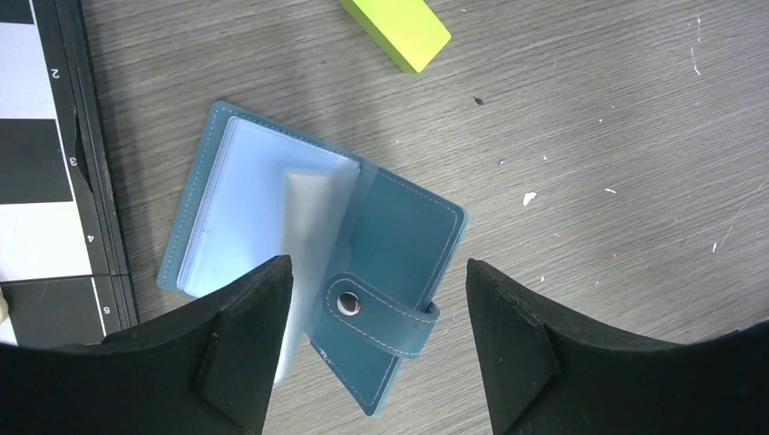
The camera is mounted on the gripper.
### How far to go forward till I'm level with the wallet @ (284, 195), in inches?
About 2.2 in along the axis.

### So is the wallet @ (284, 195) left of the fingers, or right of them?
Left, as far as I can tell.

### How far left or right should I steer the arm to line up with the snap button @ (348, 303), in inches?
From here, 0.4 in to the left.

